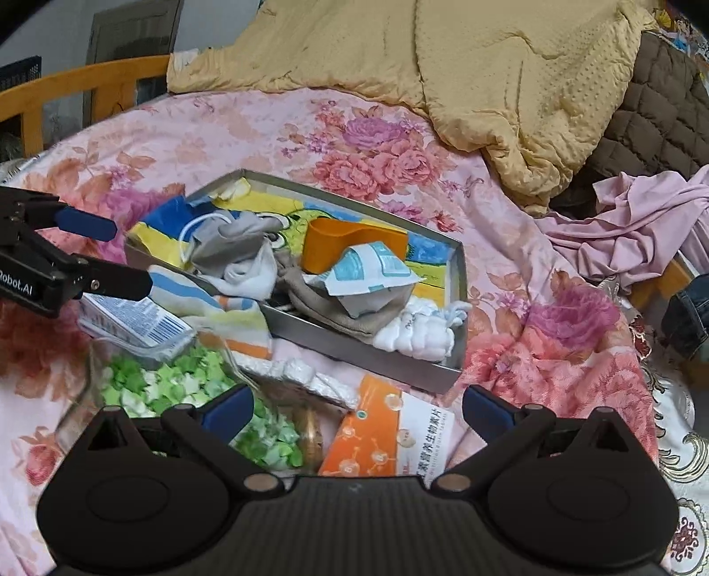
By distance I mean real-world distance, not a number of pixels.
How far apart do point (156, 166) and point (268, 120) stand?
0.987 ft

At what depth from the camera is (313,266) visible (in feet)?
0.941

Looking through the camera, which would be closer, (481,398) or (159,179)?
(481,398)

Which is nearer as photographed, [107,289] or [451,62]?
[107,289]

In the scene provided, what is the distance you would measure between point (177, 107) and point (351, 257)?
50.9cm

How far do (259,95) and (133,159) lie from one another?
1.388 ft

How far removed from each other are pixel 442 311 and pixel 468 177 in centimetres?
41.2

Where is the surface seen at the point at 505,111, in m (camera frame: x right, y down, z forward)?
(0.355, -0.475, 0.634)

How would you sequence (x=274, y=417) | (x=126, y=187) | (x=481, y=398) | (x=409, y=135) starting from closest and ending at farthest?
(x=481, y=398) → (x=274, y=417) → (x=126, y=187) → (x=409, y=135)

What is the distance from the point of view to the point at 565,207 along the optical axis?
2.162 ft

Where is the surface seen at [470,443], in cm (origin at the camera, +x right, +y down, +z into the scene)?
(9.1, 10.9, 23.9)

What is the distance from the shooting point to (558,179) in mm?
580

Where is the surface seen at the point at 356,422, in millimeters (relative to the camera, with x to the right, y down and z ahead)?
(-1, 75, 208)

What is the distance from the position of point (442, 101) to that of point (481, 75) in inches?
8.26

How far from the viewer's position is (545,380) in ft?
0.906

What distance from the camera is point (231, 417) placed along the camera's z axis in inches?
4.11

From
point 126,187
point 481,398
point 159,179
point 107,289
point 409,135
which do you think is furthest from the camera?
point 409,135

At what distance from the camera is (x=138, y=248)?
0.275 m

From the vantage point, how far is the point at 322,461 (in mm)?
187

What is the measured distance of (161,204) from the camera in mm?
324

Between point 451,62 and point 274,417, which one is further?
point 451,62

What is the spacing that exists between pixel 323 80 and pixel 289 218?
0.488m

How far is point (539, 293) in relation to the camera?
1.348ft
